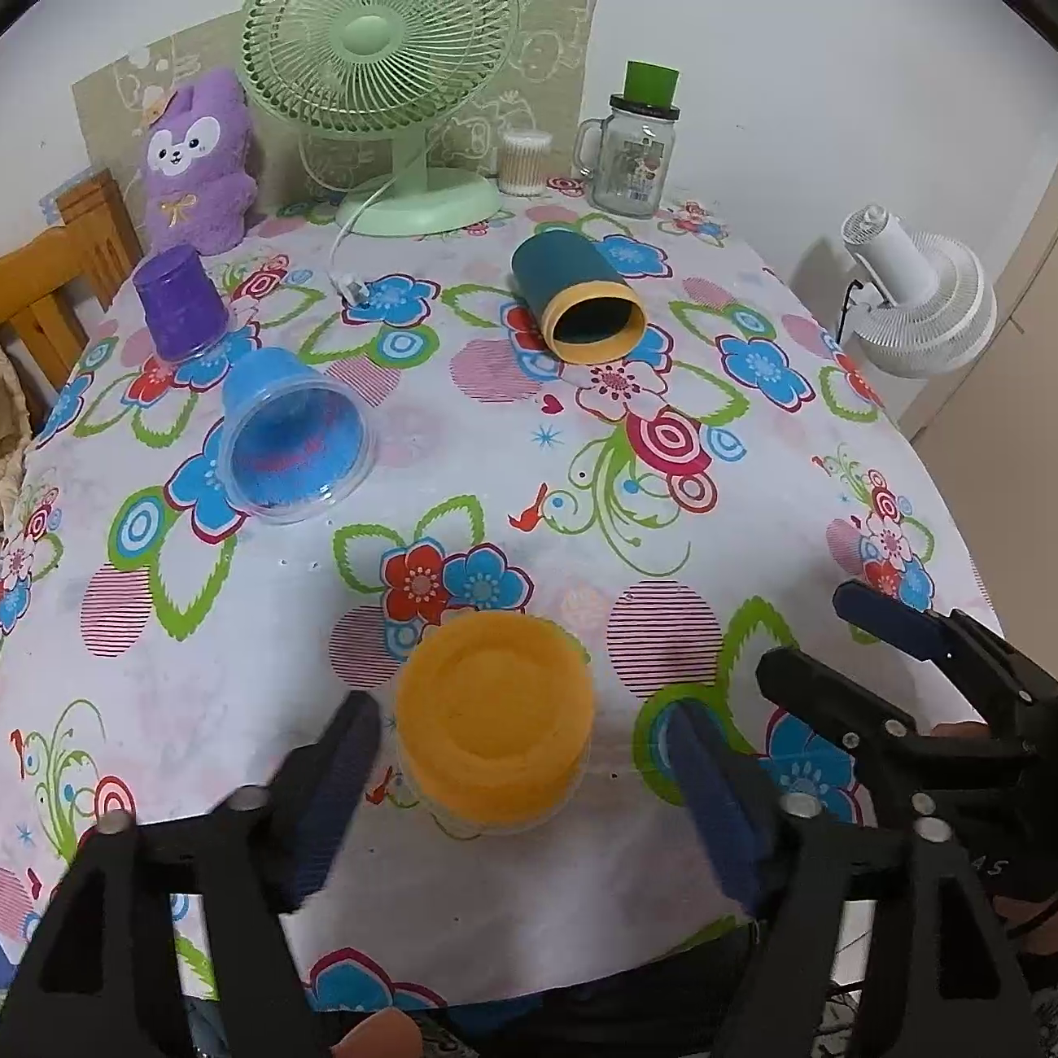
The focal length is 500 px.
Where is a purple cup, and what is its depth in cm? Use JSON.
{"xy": [178, 303], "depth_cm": 25.9}
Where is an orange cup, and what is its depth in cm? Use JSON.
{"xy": [493, 720], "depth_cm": 12.5}
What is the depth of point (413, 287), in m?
0.34
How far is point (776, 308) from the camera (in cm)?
37.5
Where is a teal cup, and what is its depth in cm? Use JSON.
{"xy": [579, 295], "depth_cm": 25.9}
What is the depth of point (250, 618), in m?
0.21
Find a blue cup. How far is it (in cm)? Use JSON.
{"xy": [290, 448], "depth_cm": 25.3}
